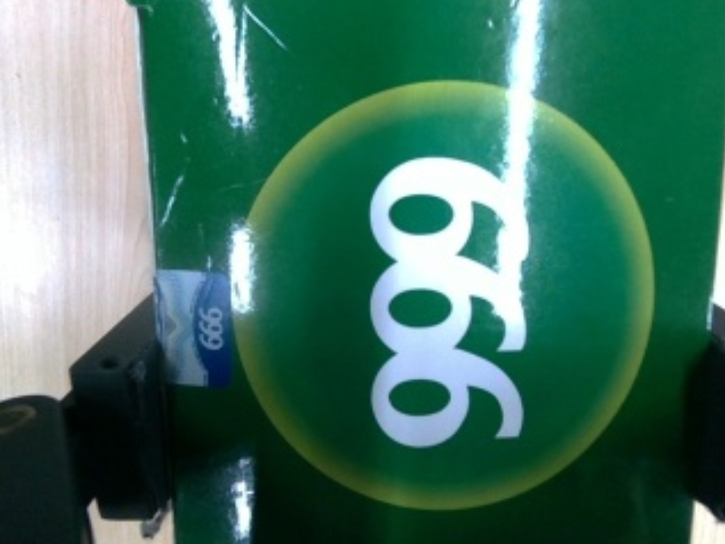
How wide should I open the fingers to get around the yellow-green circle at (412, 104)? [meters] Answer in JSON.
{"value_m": 0.057}

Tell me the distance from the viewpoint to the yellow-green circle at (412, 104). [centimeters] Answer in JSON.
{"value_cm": 6.6}

